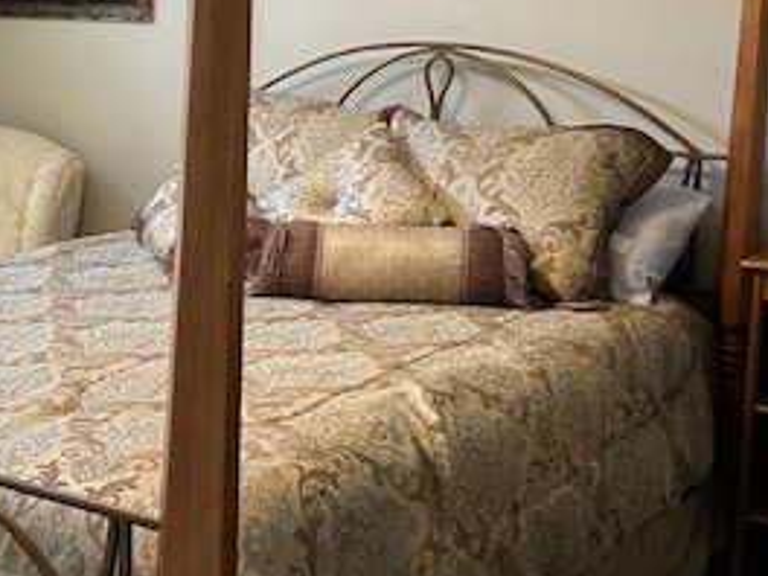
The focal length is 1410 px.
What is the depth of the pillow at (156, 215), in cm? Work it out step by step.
Edges: (174, 171), (169, 271)
Actual span ≈ 25.4 cm
Span in pixels = √((174 − 169)² + (271 − 171)²) = 100 px
Depth = focal length × actual span ÷ span in pixels = 1410 × 25.4 ÷ 100 = 358.1 cm
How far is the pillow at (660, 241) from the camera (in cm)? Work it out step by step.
Edges: (683, 185), (615, 300)
Actual span ≈ 30.1 cm
Span in pixels = √((683 − 615)² + (300 − 185)²) = 134 px
Depth = focal length × actual span ÷ span in pixels = 1410 × 30.1 ÷ 134 = 316.7 cm
